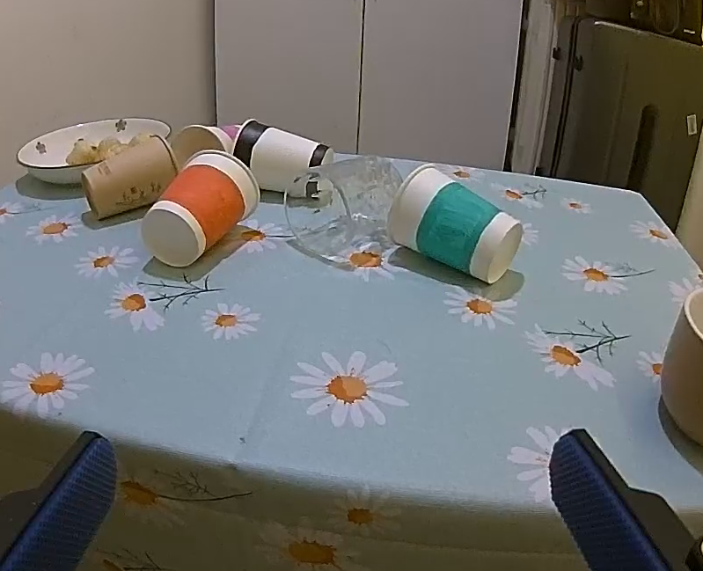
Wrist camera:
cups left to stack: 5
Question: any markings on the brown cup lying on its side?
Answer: It has some darker printed marks on its side.

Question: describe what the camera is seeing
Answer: Several cups, most of them paper and lying on their sides, are on a flower-print tablecloth with a bowl of food behind them and two dark blue gripper fingers in front.

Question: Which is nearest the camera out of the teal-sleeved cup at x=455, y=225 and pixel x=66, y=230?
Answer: That's the teal-sleeved cup at x=455, y=225.

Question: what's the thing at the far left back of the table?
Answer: A white bowl with food in it

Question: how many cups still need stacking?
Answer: There are 5 cups left to stack.

